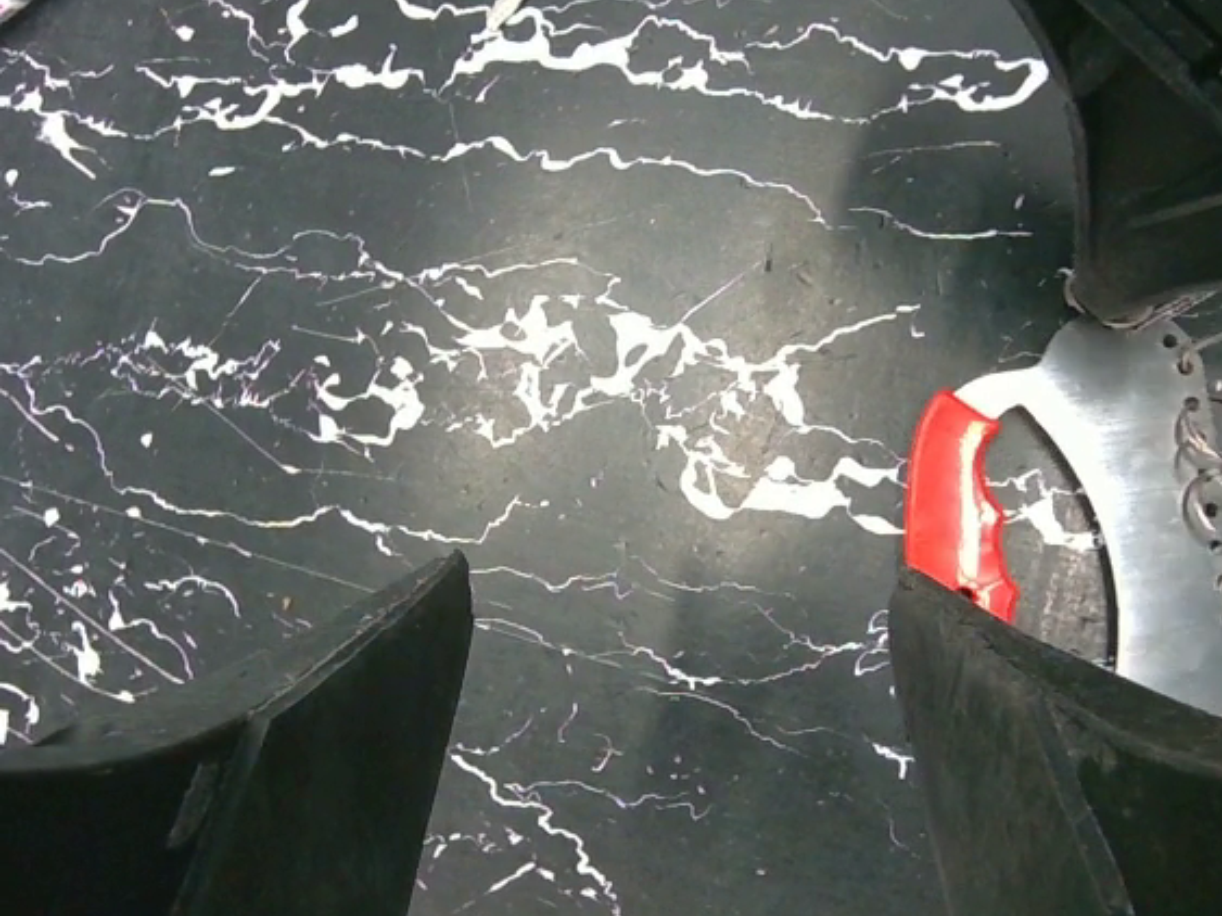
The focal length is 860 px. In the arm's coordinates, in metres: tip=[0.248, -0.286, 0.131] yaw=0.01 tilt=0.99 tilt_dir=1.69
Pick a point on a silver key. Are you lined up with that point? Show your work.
Silver key: pixel (508, 3)
Going straight down, the gripper lands at: (736, 576)
Gap right in the picture ≈ -0.079 m
Gap up in the picture ≈ 0.196 m
Picture right, in the arm's axes = (cos(yaw), sin(yaw)) = (cos(0.01), sin(0.01)) = (1.000, 0.010)
Picture up, in the arm's axes = (-sin(yaw), cos(yaw)) = (-0.010, 1.000)
Move = gap right · picture right + gap up · picture up = -0.079 · (1.000, 0.010) + 0.196 · (-0.010, 1.000) = (-0.081, 0.195) m
New position = tip + move = (0.248, -0.286) + (-0.081, 0.195) = (0.167, -0.091) m
Length of the move = √((-0.081)² + 0.195²) = 0.211 m
Lined up (within 0.02 m)? 0.211 ≥ 0.02, so no
